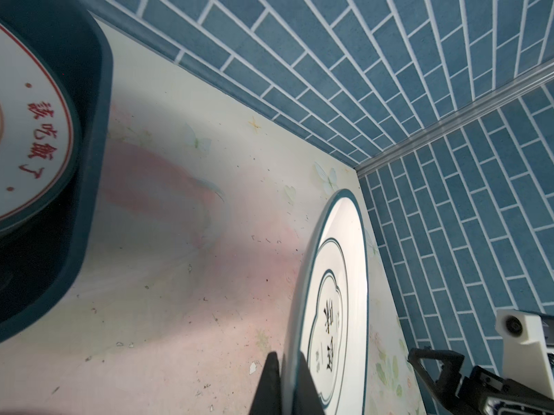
Query: Quick one: the sunburst plate near (14, 126) nearer the lens than pixel (185, 127)? Answer yes or no.
Result: yes
Query: distance the sunburst plate near (14, 126) and pixel (15, 187)
Result: roughly 4.6 centimetres
Query: Between pixel (15, 187) and pixel (425, 19), which is at greater depth?
Result: pixel (425, 19)
Query: distance from pixel (428, 325) to pixel (185, 127)?
Result: roughly 77.9 centimetres
Query: I want to know how far pixel (160, 367) is from the camera.
Result: roughly 20.9 centimetres
Query: Need depth of pixel (35, 360) from the camera.
Result: roughly 16.0 centimetres
